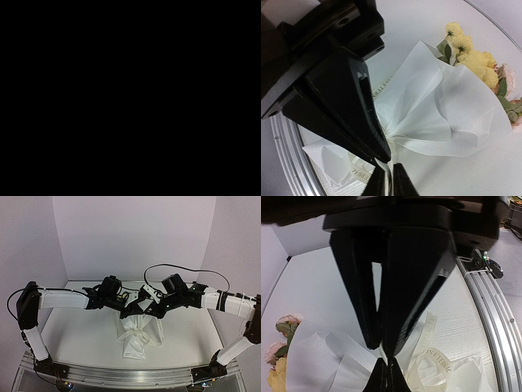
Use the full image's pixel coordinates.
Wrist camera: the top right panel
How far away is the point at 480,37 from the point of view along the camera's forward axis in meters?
0.339

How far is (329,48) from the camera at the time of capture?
58 millimetres

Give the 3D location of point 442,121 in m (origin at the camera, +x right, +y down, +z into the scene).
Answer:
(0.080, 0.035, 0.195)

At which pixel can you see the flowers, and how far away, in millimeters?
[472,61], 215 millimeters

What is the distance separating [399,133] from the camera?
22.2 cm

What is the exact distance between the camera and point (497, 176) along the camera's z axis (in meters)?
0.218

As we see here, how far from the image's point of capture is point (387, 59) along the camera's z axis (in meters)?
0.347

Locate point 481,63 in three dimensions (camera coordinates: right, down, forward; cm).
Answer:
(16.7, -6.2, 21.0)

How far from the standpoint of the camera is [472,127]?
18.2cm

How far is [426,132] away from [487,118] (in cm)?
9.6

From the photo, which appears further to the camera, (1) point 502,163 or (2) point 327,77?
(1) point 502,163

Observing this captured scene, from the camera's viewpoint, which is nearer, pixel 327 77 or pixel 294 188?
pixel 327 77

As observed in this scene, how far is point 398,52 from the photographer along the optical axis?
350 mm

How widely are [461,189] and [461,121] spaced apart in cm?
16.7

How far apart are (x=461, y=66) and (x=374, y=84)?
7.99 inches

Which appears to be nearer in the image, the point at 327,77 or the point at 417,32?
the point at 327,77

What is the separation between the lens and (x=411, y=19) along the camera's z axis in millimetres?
388
